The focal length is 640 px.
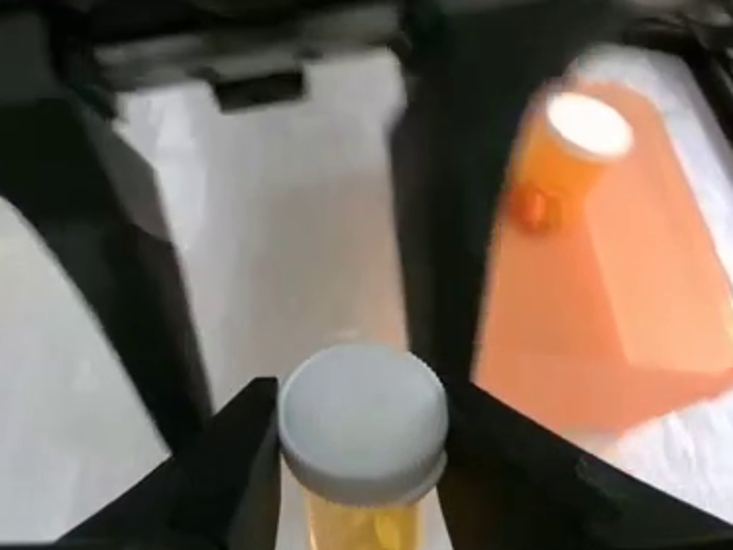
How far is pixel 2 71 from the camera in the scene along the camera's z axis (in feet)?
0.27

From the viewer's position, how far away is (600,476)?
0.241 feet

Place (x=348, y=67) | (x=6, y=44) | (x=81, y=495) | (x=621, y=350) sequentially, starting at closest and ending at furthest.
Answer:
(x=6, y=44), (x=81, y=495), (x=621, y=350), (x=348, y=67)

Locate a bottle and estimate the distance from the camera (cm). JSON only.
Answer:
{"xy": [364, 482], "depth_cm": 8.6}

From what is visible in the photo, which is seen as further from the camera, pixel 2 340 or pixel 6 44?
pixel 2 340

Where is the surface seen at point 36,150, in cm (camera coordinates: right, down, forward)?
(-4.5, -1.7, 8.4)

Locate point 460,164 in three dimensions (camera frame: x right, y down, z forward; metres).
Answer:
(0.014, -0.017, 0.100)

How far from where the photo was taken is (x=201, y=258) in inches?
12.33

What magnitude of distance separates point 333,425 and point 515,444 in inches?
0.98

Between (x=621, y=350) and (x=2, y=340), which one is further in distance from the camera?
(x=621, y=350)

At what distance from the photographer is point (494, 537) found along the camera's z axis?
0.08 meters

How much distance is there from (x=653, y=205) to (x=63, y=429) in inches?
11.65

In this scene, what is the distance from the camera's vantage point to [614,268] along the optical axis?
13.95 inches

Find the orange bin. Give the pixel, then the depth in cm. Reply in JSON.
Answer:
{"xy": [606, 275], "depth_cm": 35.7}

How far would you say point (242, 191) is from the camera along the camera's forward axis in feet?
1.13

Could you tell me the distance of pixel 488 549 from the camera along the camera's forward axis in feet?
0.28

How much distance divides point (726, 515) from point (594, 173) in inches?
6.67

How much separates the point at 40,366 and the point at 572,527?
0.25 metres

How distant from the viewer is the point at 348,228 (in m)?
0.35
